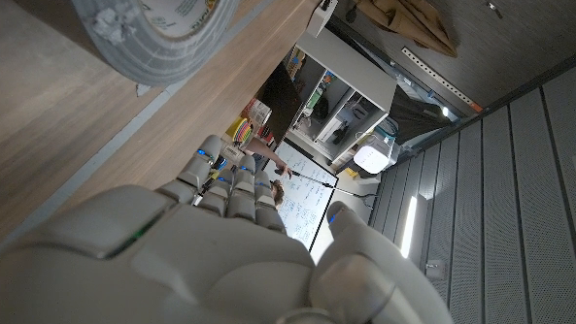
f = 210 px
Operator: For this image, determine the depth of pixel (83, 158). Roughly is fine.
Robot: 0.2 meters.
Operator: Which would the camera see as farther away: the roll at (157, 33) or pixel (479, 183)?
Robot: Pixel (479, 183).
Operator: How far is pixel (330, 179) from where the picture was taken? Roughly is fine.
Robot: 2.4 meters.
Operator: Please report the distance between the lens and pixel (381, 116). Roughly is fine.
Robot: 1.7 meters.
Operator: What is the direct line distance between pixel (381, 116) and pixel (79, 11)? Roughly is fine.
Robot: 1.9 meters.
